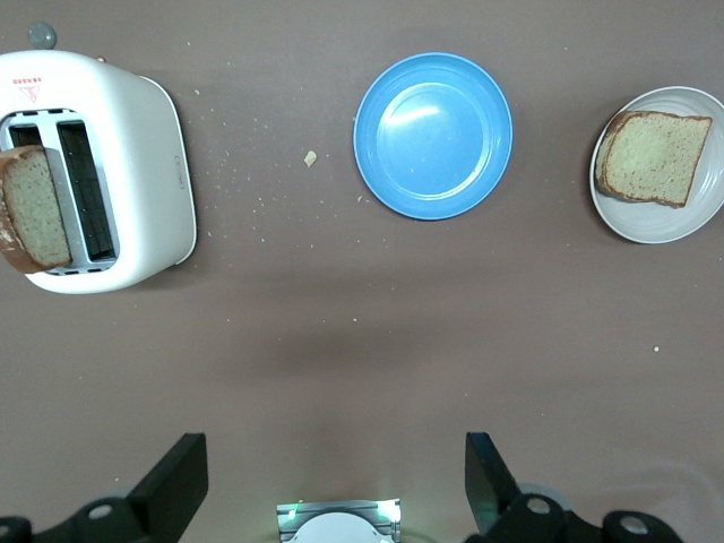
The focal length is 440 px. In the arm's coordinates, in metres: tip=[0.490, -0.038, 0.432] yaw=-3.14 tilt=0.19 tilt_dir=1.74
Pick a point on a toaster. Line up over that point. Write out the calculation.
Toaster: pixel (104, 121)
Going straight down, the gripper lands at: (347, 234)
Gap right in the image ≈ -0.213 m
Gap up in the image ≈ 0.137 m
Image right, in the arm's axes = (cos(yaw), sin(yaw)) = (cos(-3.14), sin(-3.14)) = (-1.000, -0.002)
Image up, in the arm's axes = (-sin(yaw), cos(yaw)) = (0.002, -1.000)
Move = gap right × image right + gap up × image up = -0.213 × (-1.000, -0.002) + 0.137 × (0.002, -1.000) = (0.213, -0.137) m
Target = tip + move = (0.490, -0.038) + (0.213, -0.137) = (0.703, -0.175) m
Length of the move = √(0.213² + (-0.137)²) = 0.253 m
Already lined up (within 0.02 m)? 0.253 ≥ 0.02, so no
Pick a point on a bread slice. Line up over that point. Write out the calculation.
Bread slice: pixel (34, 242)
Going straight down, the gripper lands at: (347, 234)
Gap right in the image ≈ -0.263 m
Gap up in the image ≈ 0.037 m
Image right, in the arm's axes = (cos(yaw), sin(yaw)) = (cos(-3.14), sin(-3.14)) = (-1.000, -0.002)
Image up, in the arm's axes = (-sin(yaw), cos(yaw)) = (0.002, -1.000)
Move = gap right × image right + gap up × image up = -0.263 × (-1.000, -0.002) + 0.037 × (0.002, -1.000) = (0.263, -0.036) m
Target = tip + move = (0.490, -0.038) + (0.263, -0.036) = (0.753, -0.074) m
Length of the move = √(0.263² + (-0.036)²) = 0.265 m
Already lined up (within 0.02 m)? 0.265 ≥ 0.02, so no
